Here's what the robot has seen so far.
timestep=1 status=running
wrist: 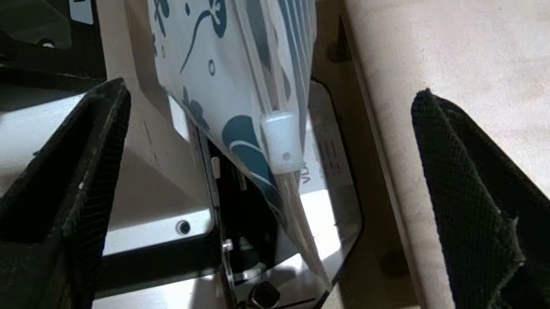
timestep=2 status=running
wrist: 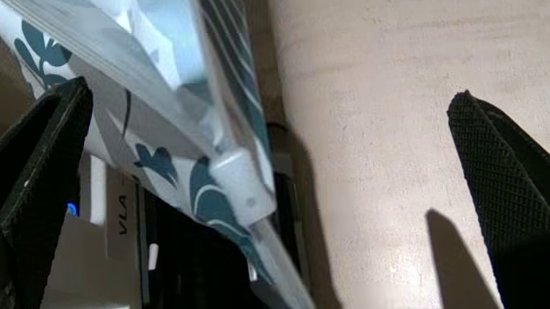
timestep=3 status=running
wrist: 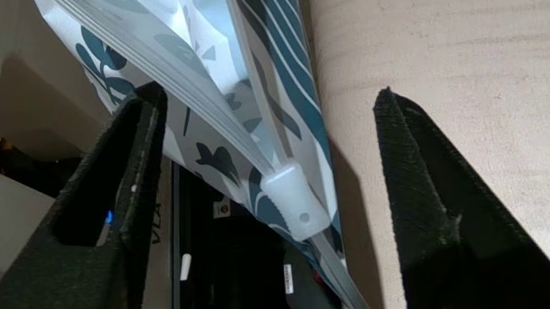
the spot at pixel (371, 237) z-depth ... 24.2 cm.
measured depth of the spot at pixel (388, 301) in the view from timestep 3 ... 23.1 cm.
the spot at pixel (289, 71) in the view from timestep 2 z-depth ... 28.9 cm.
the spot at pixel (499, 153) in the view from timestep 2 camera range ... 10.0 cm.
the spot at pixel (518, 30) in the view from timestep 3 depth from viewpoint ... 24.8 cm.
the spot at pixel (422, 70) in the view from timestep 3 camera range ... 25.7 cm.
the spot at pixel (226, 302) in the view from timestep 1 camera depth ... 41.2 cm.
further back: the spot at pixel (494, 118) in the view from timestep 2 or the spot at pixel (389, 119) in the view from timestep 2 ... The spot at pixel (389, 119) in the view from timestep 2.
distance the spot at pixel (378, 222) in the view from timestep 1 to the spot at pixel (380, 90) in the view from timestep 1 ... 73.9 cm.
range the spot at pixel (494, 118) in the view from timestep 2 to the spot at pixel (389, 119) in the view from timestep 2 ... 15.2 cm.
